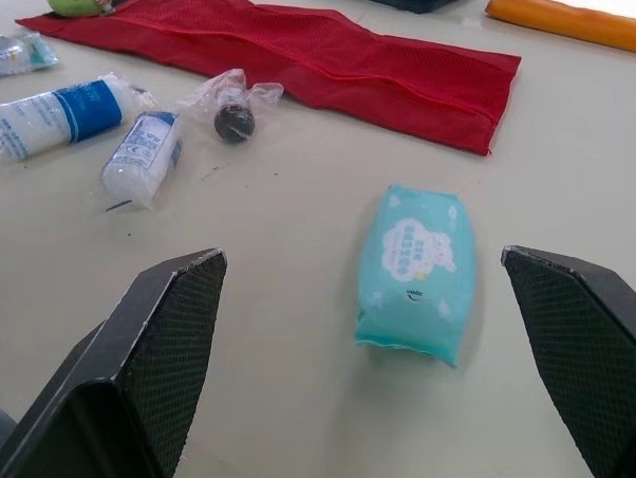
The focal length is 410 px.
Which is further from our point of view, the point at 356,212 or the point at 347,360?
the point at 356,212

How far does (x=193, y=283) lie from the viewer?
82mm

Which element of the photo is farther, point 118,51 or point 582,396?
point 118,51

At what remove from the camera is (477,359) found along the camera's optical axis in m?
0.17

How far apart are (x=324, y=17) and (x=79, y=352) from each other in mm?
449

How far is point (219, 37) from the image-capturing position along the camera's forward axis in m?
0.38

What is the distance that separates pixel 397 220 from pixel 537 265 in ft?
0.38

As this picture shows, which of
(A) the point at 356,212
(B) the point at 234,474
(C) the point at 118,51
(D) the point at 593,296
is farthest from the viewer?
(C) the point at 118,51

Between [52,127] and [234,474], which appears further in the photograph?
[52,127]

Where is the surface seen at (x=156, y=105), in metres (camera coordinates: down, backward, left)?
(-0.103, -0.316, 0.124)

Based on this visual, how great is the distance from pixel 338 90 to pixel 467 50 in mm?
167

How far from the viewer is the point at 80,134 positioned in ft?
0.90

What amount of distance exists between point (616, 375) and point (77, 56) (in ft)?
1.54

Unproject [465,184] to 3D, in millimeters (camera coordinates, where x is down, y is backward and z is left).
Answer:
(-35, -260, -94)

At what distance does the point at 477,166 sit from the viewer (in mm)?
275

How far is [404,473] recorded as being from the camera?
138 mm

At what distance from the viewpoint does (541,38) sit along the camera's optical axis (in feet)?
1.60

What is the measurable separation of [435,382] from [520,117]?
0.844 feet

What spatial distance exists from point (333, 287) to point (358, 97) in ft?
0.63

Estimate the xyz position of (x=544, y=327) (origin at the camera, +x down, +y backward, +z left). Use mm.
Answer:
(19, -85, -47)

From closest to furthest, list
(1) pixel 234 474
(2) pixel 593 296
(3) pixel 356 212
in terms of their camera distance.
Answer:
(2) pixel 593 296
(1) pixel 234 474
(3) pixel 356 212

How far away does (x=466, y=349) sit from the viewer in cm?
17.3

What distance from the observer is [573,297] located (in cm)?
7.5
